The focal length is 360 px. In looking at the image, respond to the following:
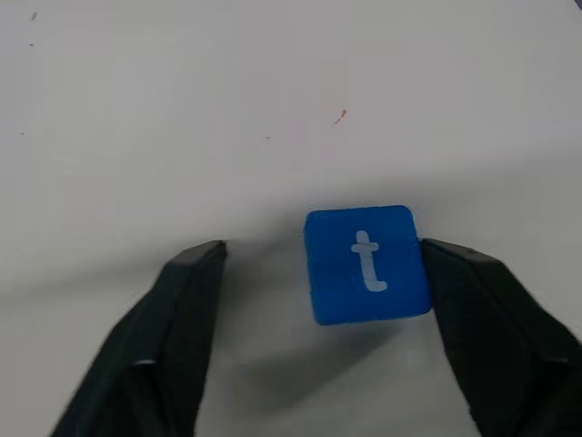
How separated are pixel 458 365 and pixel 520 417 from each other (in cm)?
1.6

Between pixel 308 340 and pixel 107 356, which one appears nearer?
pixel 107 356

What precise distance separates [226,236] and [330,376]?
49 millimetres

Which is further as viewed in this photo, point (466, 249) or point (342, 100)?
point (342, 100)

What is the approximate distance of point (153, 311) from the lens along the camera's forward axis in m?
0.07

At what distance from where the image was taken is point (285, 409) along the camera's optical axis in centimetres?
9.2

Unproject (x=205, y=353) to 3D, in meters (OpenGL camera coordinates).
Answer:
(-0.018, -0.030, -0.080)

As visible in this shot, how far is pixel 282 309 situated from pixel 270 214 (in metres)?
0.03

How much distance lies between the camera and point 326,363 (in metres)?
0.10

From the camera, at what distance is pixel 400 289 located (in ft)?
0.31

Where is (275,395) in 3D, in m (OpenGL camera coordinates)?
(-0.003, -0.046, -0.093)

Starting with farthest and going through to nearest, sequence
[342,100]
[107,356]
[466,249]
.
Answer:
[342,100], [466,249], [107,356]

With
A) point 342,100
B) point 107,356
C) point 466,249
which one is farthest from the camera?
point 342,100

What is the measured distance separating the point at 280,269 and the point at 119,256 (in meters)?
0.05

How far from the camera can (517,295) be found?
0.220ft

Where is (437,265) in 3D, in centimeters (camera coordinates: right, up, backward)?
(3.8, -1.2, -8.9)

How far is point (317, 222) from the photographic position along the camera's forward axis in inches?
3.89

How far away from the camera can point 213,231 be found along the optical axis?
108mm

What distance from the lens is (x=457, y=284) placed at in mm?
79

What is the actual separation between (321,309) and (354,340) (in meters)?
0.02

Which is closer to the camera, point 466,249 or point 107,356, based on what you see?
point 107,356

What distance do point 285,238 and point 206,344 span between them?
42 millimetres

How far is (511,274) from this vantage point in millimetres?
73
